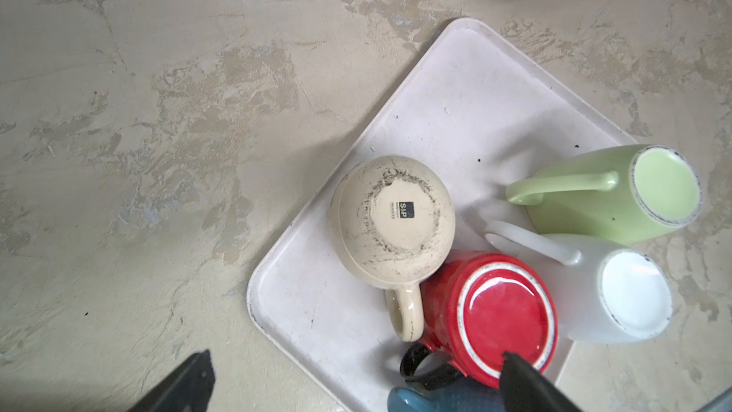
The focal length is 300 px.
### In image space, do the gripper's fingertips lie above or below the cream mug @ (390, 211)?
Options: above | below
below

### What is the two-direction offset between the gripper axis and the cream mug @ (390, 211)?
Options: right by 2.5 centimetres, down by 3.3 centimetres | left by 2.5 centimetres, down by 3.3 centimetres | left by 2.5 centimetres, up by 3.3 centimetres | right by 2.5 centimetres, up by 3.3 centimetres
right by 2.5 centimetres, down by 3.3 centimetres

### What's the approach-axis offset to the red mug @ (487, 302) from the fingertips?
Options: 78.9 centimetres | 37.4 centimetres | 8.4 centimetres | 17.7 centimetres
8.4 centimetres

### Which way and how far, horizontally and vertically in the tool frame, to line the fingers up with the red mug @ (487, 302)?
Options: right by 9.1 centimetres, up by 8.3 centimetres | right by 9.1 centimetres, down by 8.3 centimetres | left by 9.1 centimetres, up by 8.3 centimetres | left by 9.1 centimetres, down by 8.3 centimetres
right by 9.1 centimetres, down by 8.3 centimetres

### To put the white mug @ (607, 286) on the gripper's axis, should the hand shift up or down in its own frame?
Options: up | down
down

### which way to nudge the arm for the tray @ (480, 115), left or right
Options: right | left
right

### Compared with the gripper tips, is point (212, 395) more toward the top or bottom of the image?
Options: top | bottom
bottom

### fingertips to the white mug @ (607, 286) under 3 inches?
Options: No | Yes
No

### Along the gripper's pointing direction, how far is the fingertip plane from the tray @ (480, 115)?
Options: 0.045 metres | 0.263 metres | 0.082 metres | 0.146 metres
0.263 metres

